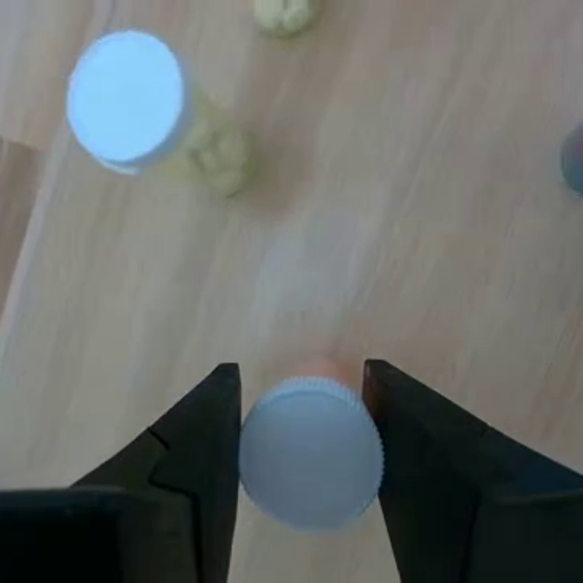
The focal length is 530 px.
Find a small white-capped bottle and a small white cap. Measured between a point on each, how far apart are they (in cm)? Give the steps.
Small white-capped bottle: pixel (149, 123), depth ~ 10.5 cm
Small white cap: pixel (311, 439), depth ~ 9.1 cm
Offset across the image ~ 6.7 cm
Depth offset = 10.5 - 9.1 = 1.4 cm
Straight-line distance = sqrt(offset across the image**2 + depth offset**2) = sqrt(6.7**2 + 1.4**2) = 6.8 cm
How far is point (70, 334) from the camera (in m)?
0.238
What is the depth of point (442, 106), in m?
0.160
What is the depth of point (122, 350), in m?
0.231
